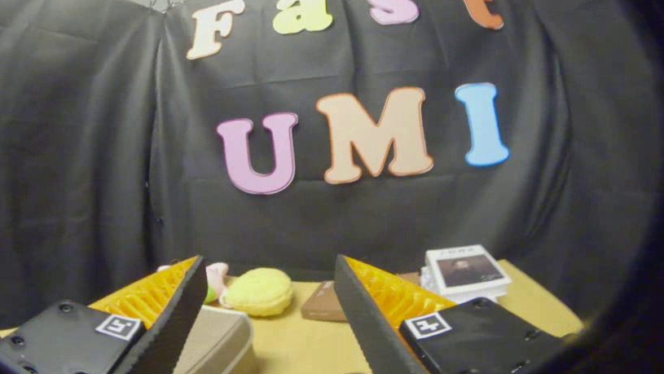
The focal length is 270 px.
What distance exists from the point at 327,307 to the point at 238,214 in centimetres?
54.6

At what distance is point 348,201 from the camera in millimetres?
876

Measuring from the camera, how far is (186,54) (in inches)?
35.32

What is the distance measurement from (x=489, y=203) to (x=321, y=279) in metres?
0.645

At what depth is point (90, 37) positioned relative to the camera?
0.539 m

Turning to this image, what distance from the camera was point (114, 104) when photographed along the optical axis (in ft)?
2.363

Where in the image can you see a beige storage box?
(209, 367)

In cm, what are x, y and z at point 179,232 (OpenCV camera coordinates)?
(-59.0, 22.6, 92.6)

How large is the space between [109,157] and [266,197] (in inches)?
24.86

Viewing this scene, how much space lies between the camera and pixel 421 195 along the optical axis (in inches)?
33.14

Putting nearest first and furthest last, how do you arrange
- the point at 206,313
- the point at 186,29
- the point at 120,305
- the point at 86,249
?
1. the point at 120,305
2. the point at 206,313
3. the point at 86,249
4. the point at 186,29

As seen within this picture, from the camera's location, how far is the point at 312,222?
2.944ft

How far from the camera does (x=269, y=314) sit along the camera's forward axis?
0.550 metres

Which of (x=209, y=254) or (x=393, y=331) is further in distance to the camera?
(x=209, y=254)

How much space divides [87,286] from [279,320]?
0.753 meters

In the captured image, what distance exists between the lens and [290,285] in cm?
60.9

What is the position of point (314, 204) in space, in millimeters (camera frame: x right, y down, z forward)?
(-56, 66, 892)

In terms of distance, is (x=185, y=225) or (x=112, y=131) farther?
(x=185, y=225)

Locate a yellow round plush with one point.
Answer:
[260, 292]

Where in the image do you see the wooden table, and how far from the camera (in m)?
(293, 351), 0.443 m
